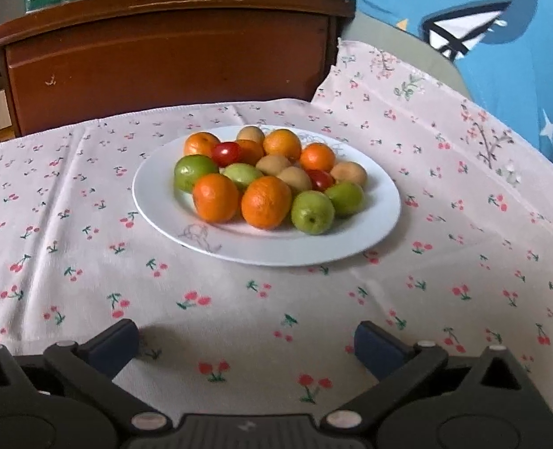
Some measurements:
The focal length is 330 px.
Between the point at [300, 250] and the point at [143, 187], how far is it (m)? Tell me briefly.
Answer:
Roughly 0.120 meters in a straight line.
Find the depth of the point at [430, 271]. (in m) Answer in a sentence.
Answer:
Its depth is about 0.192 meters.
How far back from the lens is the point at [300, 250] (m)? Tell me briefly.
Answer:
About 0.186 meters from the camera.
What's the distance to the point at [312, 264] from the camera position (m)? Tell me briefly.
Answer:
Maybe 0.175 meters.
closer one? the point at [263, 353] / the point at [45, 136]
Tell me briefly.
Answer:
The point at [263, 353], I think.
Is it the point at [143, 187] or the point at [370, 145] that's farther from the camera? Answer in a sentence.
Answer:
The point at [370, 145] is more distant.
